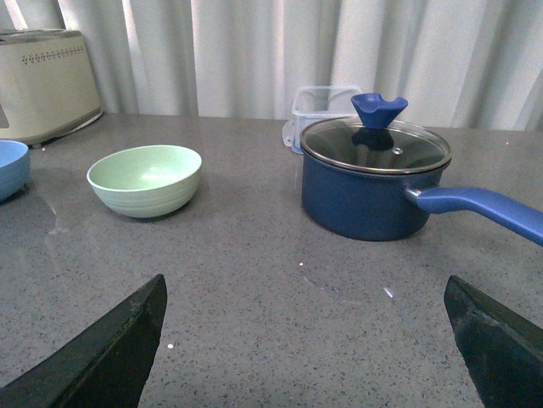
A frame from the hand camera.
Point <399, 276> vs point <486, 43>, which is nearer the lens? -> point <399, 276>
Point <469, 269> vs point <437, 28>, which is nearer the lens? -> point <469, 269>
Point <415, 246> vs point <81, 350>, which is nearer the lens? -> point <81, 350>
the depth at point <204, 285>? -> 0.318m
